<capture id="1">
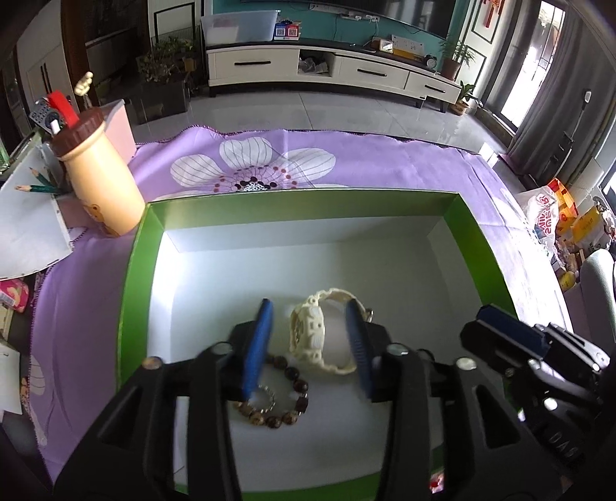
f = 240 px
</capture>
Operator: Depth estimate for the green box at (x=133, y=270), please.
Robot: 122 mm
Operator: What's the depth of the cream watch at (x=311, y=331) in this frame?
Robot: 144 mm
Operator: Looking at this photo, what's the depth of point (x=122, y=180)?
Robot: 184 mm
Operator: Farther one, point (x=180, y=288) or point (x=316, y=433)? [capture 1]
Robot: Point (x=180, y=288)
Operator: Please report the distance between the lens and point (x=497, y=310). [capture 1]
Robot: 110 mm
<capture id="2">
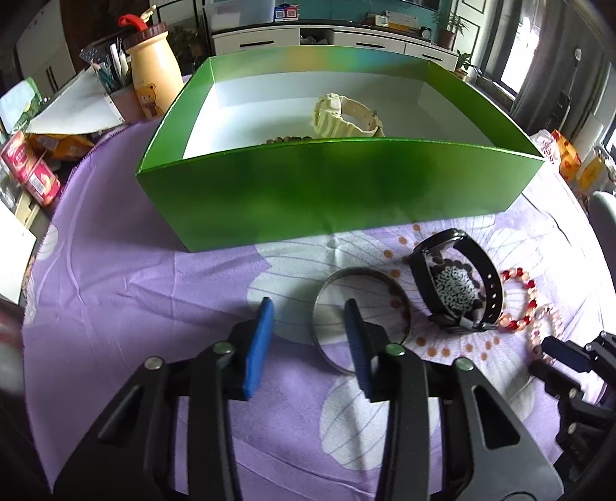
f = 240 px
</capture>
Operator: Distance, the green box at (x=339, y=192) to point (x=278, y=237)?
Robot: 49 mm
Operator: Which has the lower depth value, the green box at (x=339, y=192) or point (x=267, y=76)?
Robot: The green box at (x=339, y=192)
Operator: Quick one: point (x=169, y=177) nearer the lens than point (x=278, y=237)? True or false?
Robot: True
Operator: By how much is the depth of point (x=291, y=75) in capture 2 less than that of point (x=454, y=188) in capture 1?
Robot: 95 mm
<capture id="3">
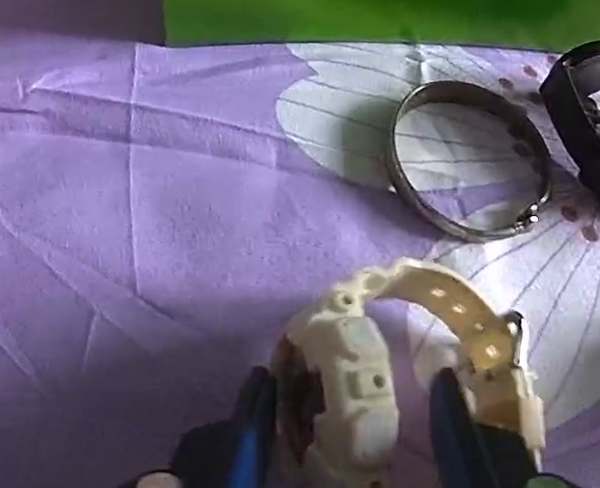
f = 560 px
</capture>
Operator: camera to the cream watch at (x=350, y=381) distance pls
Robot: 100 mm
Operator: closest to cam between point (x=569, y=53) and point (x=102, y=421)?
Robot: Point (x=102, y=421)
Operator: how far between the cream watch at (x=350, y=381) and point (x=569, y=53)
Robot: 147 mm
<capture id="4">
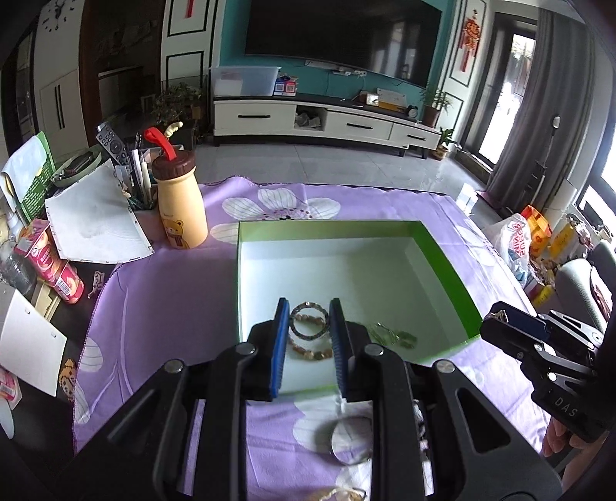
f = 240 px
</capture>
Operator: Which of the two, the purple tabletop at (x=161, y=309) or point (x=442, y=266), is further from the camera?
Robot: Point (x=442, y=266)
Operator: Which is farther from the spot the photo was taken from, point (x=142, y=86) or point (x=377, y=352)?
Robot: Point (x=142, y=86)
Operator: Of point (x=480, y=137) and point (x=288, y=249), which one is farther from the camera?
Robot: Point (x=480, y=137)
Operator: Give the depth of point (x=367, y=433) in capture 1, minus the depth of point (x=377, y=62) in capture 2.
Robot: -78 mm
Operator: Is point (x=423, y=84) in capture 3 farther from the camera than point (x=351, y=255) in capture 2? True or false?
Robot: True
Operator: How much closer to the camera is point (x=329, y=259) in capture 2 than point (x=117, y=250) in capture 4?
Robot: 96 mm
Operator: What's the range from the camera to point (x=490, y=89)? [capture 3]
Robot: 197 mm
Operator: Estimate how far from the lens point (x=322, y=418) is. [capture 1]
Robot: 143 mm
